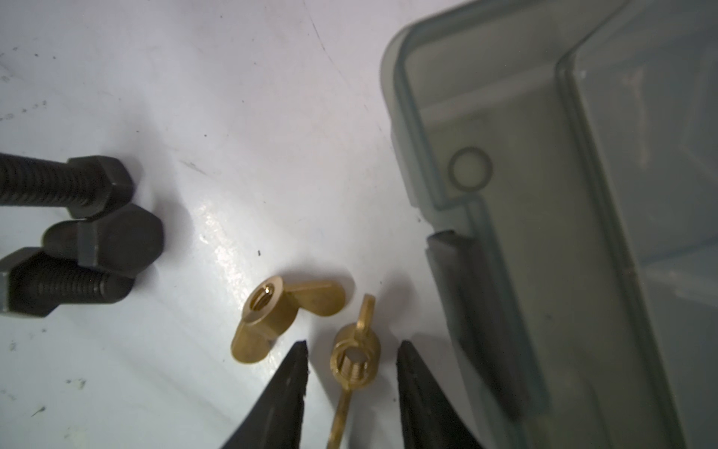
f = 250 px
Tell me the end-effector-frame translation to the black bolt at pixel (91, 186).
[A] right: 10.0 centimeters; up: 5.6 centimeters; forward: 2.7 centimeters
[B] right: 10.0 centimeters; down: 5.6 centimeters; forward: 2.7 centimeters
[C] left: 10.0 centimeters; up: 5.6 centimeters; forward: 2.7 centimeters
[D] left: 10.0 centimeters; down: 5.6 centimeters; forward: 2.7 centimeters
[C] left: 10.0 centimeters; up: 5.6 centimeters; forward: 2.7 centimeters

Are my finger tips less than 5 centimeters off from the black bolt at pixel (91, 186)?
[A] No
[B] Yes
[A] No

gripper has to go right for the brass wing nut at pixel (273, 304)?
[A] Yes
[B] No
[B] No

